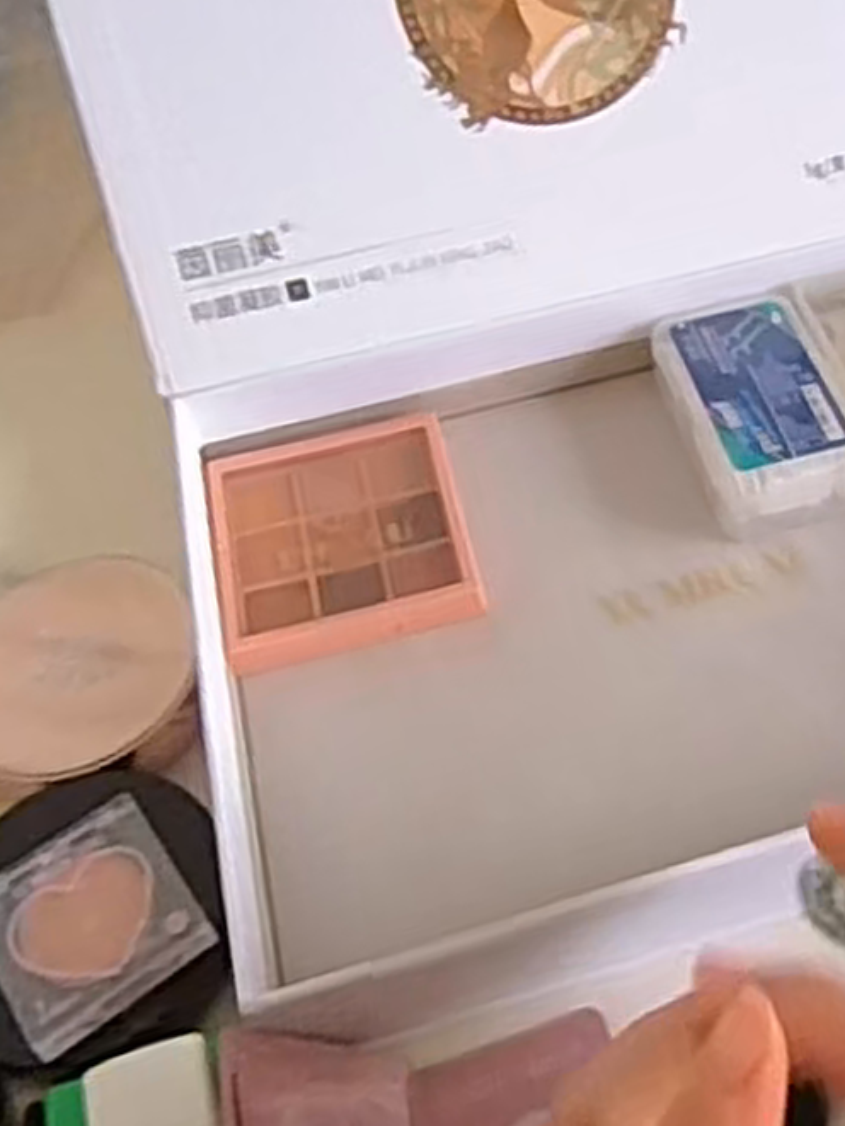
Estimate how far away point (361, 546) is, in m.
0.412
